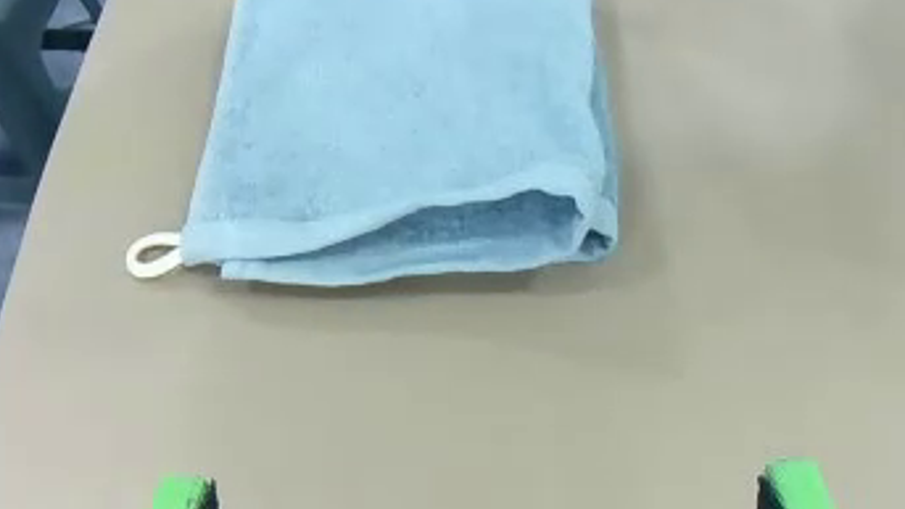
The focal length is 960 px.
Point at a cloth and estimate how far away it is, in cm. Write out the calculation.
Position in the image: (412, 122)
Opposite edges: (212, 125), (610, 125)
Size in pixels = 610 − 212 = 398 px
Physical size ≈ 18.7 cm
Depth = focal length × physical size / size in pixels = 960 × 18.7 / 398 = 45.1 cm
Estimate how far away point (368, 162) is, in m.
0.425
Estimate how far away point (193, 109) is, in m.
0.449
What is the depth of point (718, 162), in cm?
42.9
